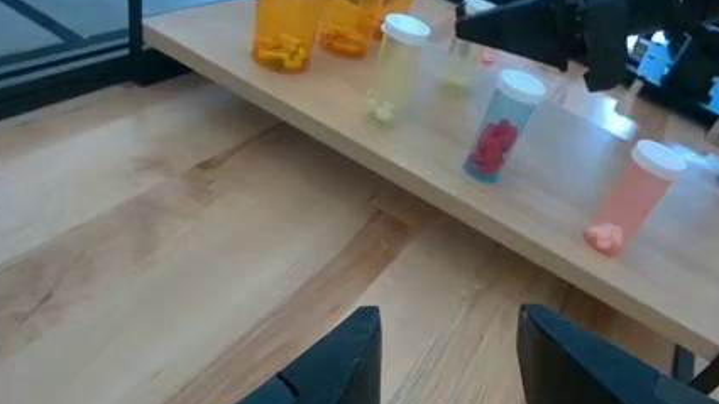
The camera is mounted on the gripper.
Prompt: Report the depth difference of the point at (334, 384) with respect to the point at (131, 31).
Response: -30.1 centimeters

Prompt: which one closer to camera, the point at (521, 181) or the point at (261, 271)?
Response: the point at (261, 271)

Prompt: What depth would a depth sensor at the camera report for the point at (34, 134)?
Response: 32.3 centimeters

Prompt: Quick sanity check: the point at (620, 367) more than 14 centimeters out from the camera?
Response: no

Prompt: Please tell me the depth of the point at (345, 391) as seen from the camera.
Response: 7.0 centimeters

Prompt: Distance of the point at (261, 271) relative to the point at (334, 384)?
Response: 21.7 centimeters

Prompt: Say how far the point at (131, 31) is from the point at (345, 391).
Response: 36.1 centimeters

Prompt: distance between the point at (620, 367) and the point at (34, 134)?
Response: 33.8 centimeters

